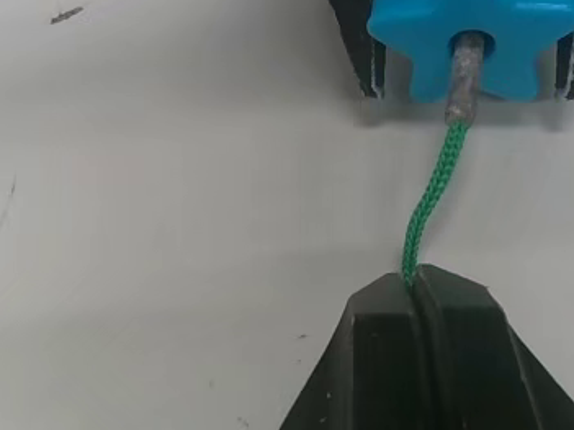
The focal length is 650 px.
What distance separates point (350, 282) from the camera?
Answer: 10.0cm
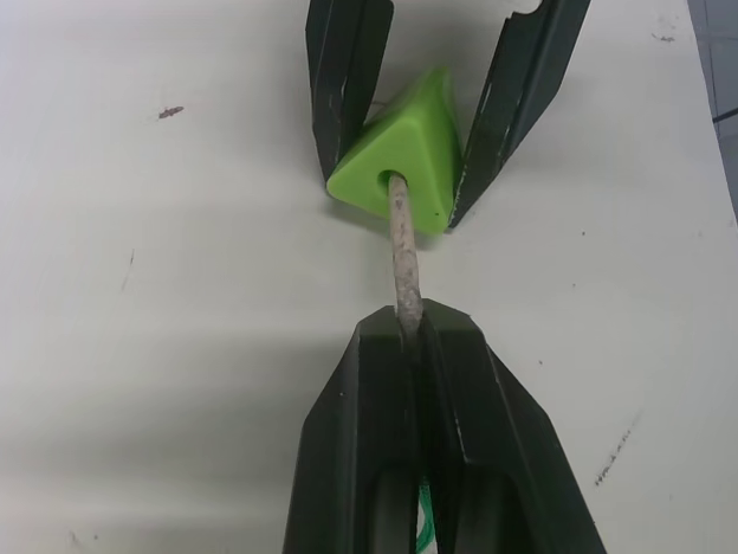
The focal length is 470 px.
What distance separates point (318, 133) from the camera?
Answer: 11.6cm
